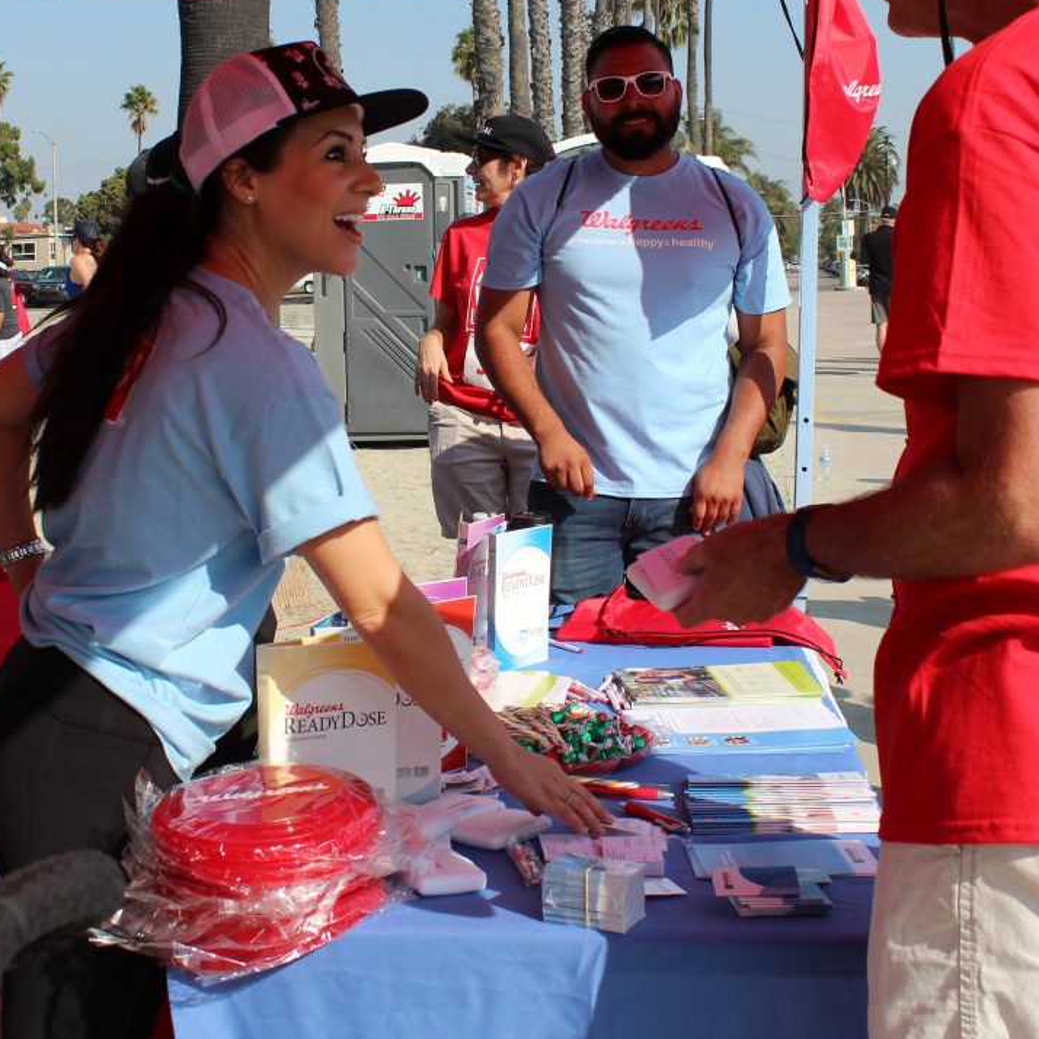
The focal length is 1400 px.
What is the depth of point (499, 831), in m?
1.94
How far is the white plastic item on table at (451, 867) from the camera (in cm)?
178.0
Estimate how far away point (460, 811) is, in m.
2.00
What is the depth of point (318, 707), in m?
1.96
